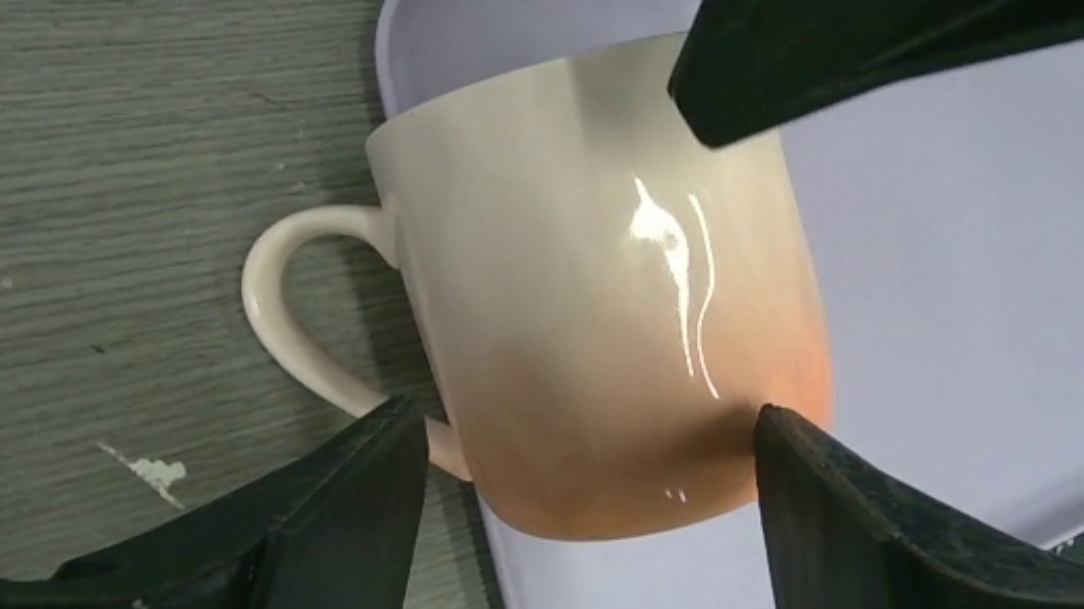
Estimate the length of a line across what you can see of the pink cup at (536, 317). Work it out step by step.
True size ≈ 8.5 cm
Edges: (475, 85), (596, 540)
Apparent size = √((596 − 475)² + (540 − 85)²) = 471 px
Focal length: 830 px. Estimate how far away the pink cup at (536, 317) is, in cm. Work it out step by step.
Distance from the camera = focal length × true size ÷ apparent size = 830 × 8.5 ÷ 471 = 15.0 cm
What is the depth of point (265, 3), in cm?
20.3
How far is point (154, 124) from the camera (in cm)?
19.2
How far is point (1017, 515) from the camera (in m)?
0.292
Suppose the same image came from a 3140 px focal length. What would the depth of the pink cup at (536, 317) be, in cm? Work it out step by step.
Distance from the camera = focal length × true size ÷ apparent size = 3140 × 8.5 ÷ 471 = 56.7 cm
